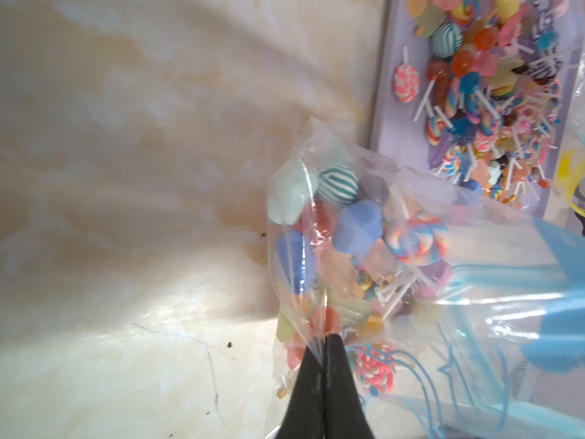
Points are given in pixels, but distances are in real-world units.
The segment joining point x=228, y=205 and point x=550, y=8 has a length of 41.5 centimeters.
Between point x=550, y=8 and point x=264, y=169, the lens is nearest to point x=264, y=169.
The camera is separated from point x=248, y=58 by 11.8 centimeters.
